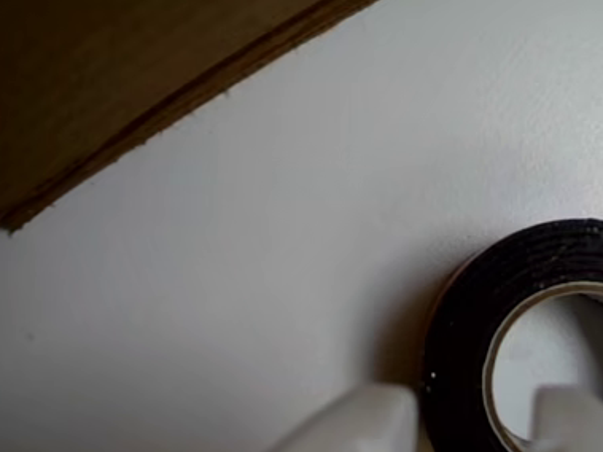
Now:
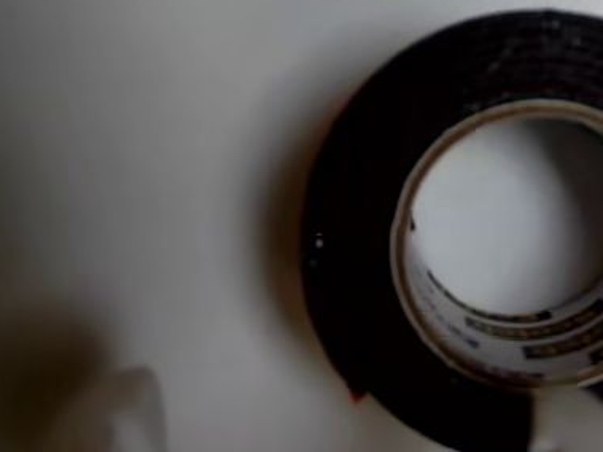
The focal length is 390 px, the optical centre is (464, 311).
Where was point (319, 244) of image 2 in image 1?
moved
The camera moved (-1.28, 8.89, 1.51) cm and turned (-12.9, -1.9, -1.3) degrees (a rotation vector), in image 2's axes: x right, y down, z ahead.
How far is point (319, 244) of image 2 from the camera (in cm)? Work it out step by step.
Match in image 1: it moved, so can't triangulate
Depth by eye ~ 11.0 cm
